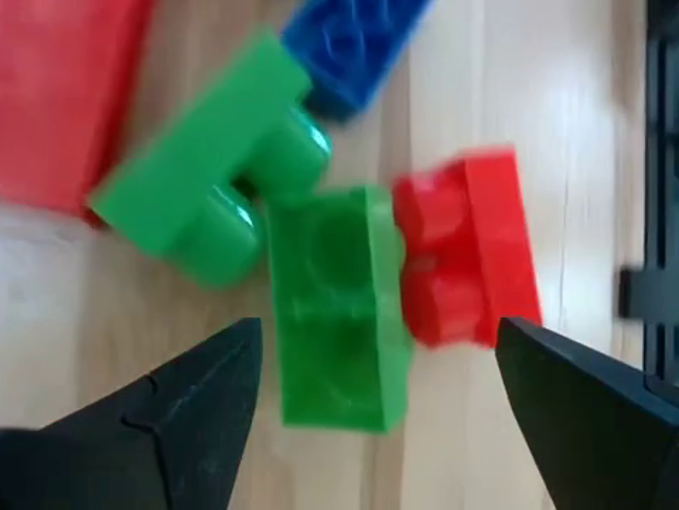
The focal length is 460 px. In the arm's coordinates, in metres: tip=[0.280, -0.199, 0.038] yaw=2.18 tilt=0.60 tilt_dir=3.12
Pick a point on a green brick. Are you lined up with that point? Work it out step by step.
Green brick: at (344, 339)
Spot straight below the gripper: (376, 338)
Offset right in the image: about -0.006 m
Offset up in the image: about 0.000 m
Image right, in the arm's axes = (cos(yaw), sin(yaw)) = (cos(2.18), sin(2.18)) = (-0.572, 0.820)
Image up, in the arm's axes = (-sin(yaw), cos(yaw)) = (-0.820, -0.572)
Move = offset right * image right + offset up * image up = -0.006 * (-0.572, 0.820) + 0.000 * (-0.820, -0.572) = (0.003, -0.005) m
Target = tip + move = (0.280, -0.199) + (0.003, -0.005) = (0.283, -0.204) m
Length of the move = sqrt(0.003^2 + (-0.005)^2) = 0.006 m
Lined up (within 0.02 m)? 0.006 < 0.02, so yes
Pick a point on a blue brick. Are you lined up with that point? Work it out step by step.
Blue brick: at (347, 36)
Spot straight below the gripper: (376, 338)
Offset right in the image: about -0.001 m
Offset up in the image: about 0.092 m
Image right, in the arm's axes = (cos(yaw), sin(yaw)) = (cos(2.18), sin(2.18)) = (-0.572, 0.820)
Image up, in the arm's axes = (-sin(yaw), cos(yaw)) = (-0.820, -0.572)
Move = offset right * image right + offset up * image up = -0.001 * (-0.572, 0.820) + 0.092 * (-0.820, -0.572) = (-0.075, -0.053) m
Target = tip + move = (0.280, -0.199) + (-0.075, -0.053) = (0.205, -0.252) m
Length of the move = sqrt((-0.075)^2 + (-0.053)^2) = 0.092 m
Lined up (within 0.02 m)? 0.092 >= 0.02, so no
